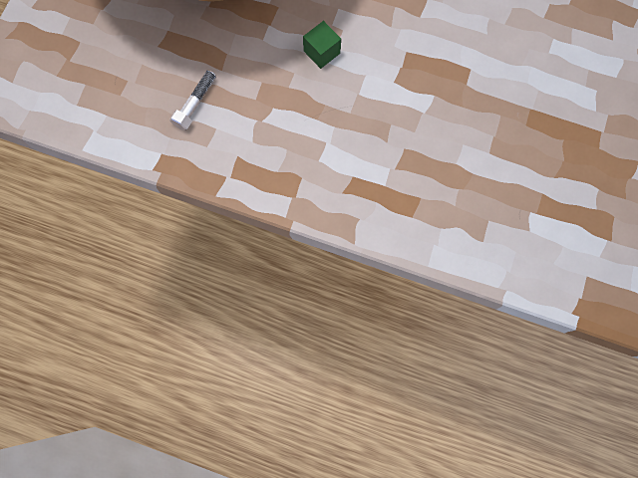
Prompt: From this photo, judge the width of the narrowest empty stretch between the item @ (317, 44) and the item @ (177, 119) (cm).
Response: 8cm.

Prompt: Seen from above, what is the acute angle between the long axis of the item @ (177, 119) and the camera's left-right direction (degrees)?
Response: 61°.

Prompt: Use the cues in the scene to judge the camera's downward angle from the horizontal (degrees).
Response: 77°.

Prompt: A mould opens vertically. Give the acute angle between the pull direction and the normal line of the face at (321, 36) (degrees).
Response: 0°.

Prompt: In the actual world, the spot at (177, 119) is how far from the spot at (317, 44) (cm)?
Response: 13cm.

